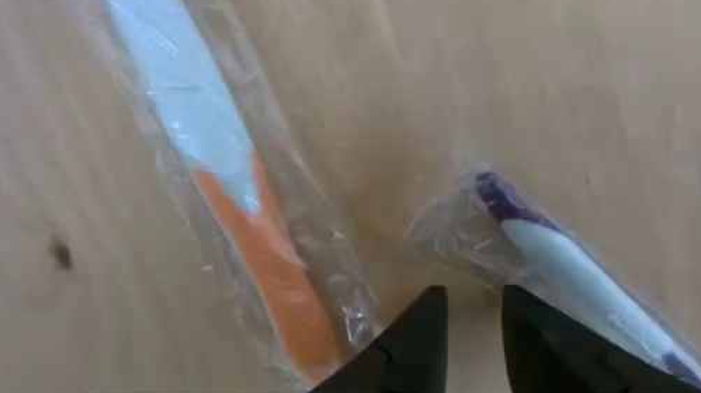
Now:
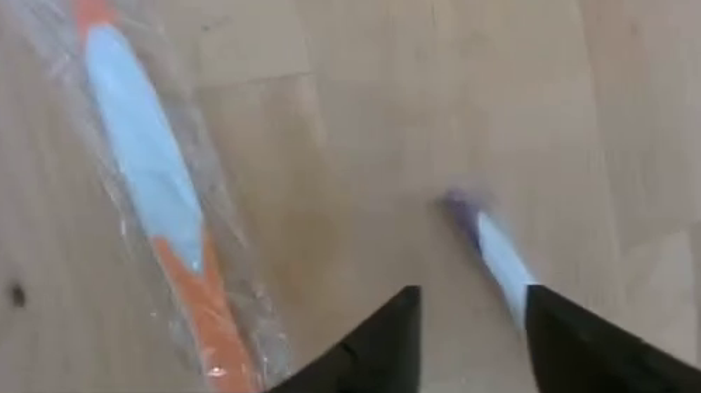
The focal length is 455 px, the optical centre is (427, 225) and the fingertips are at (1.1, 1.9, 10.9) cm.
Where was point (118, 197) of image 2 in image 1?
[148, 125]
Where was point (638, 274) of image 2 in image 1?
out of view
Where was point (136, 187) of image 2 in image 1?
[165, 107]
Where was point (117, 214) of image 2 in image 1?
[151, 148]
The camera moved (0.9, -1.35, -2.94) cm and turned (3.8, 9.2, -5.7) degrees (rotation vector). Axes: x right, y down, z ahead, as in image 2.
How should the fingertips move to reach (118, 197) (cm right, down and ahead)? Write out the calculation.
In image 1: (148, 125)
Lens distortion: small
Without the rotation = (148, 125) rotated by (-3.8, -9.2, 5.7) degrees = (53, 112)
Disparity in y = 112 - 197 = -85 px
Pixels from centre = 112 - 225 = -113 px
Depth = (focal length × move down - pixels from centre × move ahead) / disparity = (455 × (-1.35) - (-113) × (-2.94)) / (-85) = (-614.25 - 332.22) / (-85) = -946.47 / (-85) = 11.1 cm
Right of the camera = (x - centre x) × depth / focal length = (118 - 427) × 11.1 / 455 = -7.5 cm
Down from the camera = (y - centre y) × depth / focal length = (197 - 225) × 11.1 / 455 = -0.7 cm
Offset = (right, down, depth) - fingertips = (-7.5, -0.7, 11.1) - (1.1, 1.9, 10.9) = (-8.6, -2.6, 0.2) cm
Between the fingers? no
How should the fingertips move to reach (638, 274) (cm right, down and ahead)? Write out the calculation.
In image 1: out of view, so can't triangulate
Estimated depth ≈ 17.2 cm
Right of the camera = (x - centre x) × depth / focal length = (638 - 427) × 17.2 / 455 = 8.0 cm
Down from the camera = (y - centre y) × depth / focal length = (274 - 225) × 17.2 / 455 = 1.9 cm
Offset = (right, down, depth) - fingertips = (8.0, 1.9, 17.2) - (1.1, 1.9, 10.9) = (6.9, 0.0, 6.3) cm
Between the fingers? no
